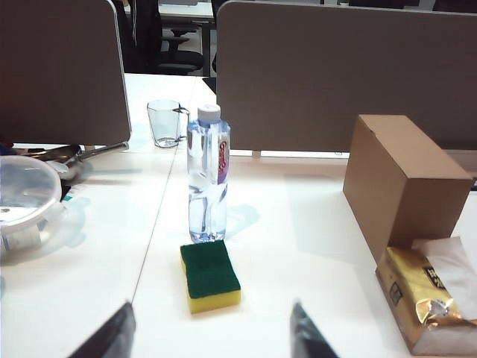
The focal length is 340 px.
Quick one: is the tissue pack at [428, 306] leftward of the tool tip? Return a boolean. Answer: False
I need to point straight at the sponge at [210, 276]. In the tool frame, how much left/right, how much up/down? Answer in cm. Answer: Left 4.2 cm and down 26.7 cm
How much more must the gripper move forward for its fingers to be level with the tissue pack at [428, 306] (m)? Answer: About 0.223 m
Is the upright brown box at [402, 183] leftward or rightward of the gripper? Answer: Right
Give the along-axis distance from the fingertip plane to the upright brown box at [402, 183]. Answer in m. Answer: About 0.338 m
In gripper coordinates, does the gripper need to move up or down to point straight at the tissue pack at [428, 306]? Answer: Down
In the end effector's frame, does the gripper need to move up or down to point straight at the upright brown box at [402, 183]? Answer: Down
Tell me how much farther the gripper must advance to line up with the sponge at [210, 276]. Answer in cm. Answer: About 28.3 cm
